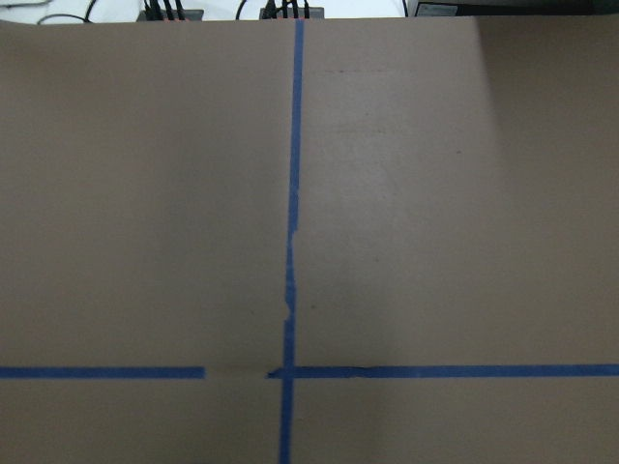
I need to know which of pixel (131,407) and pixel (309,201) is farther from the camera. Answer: Of pixel (131,407) and pixel (309,201), the one with the larger depth is pixel (309,201).
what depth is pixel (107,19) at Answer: The z-distance from the camera to pixel (107,19) is 66.2 cm.
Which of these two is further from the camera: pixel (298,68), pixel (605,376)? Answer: As for pixel (298,68) and pixel (605,376), the farther away is pixel (298,68).
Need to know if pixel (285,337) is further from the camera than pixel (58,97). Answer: No
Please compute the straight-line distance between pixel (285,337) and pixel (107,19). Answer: A string stretched from pixel (285,337) to pixel (107,19) would measure 56.1 cm.
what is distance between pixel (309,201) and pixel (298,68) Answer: The segment joining pixel (309,201) and pixel (298,68) has a length of 16.4 cm.
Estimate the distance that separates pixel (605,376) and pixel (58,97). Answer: Pixel (605,376) and pixel (58,97) sit about 60.7 cm from each other.
